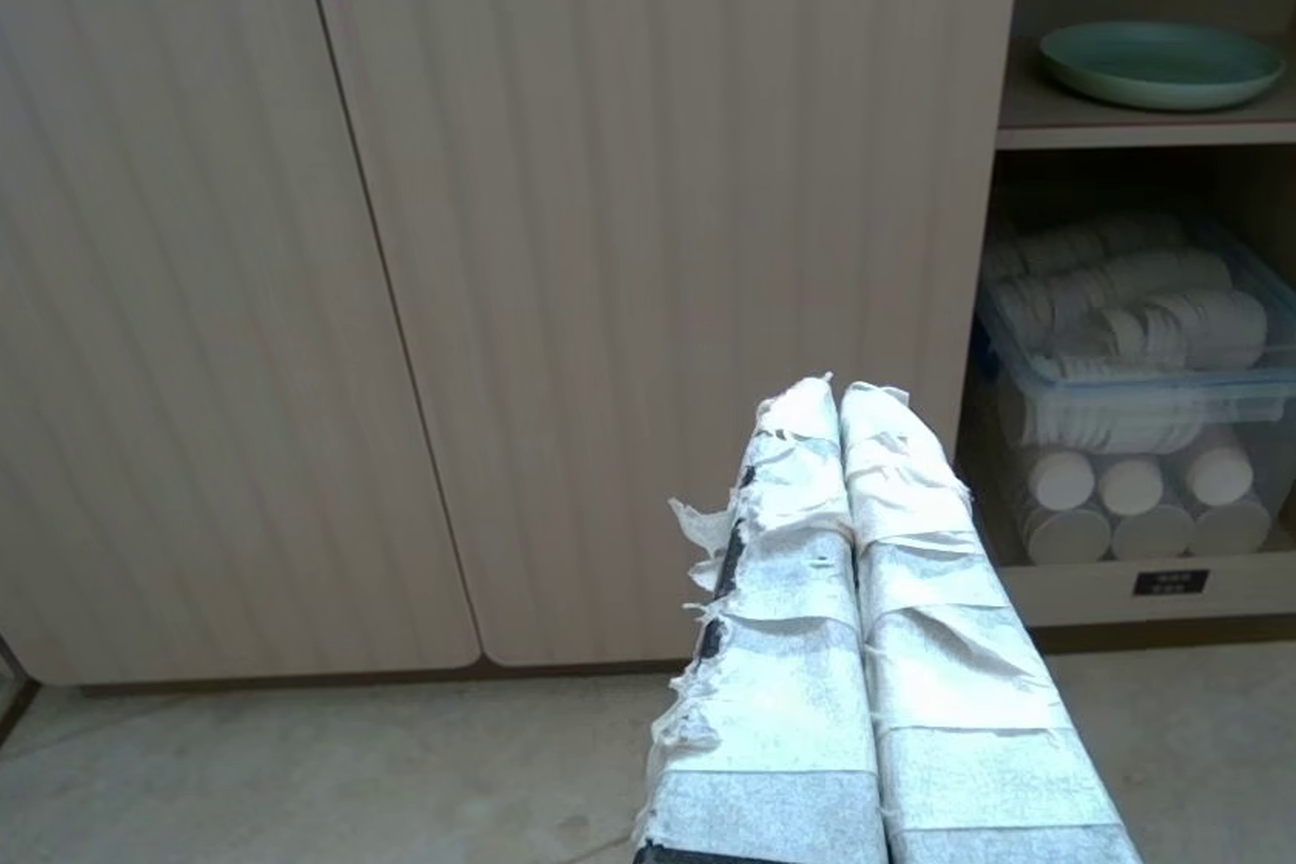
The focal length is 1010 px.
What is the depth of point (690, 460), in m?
0.82
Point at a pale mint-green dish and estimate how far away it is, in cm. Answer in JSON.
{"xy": [1145, 48], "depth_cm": 92.4}
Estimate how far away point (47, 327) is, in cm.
71.6
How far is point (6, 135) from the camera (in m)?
0.63
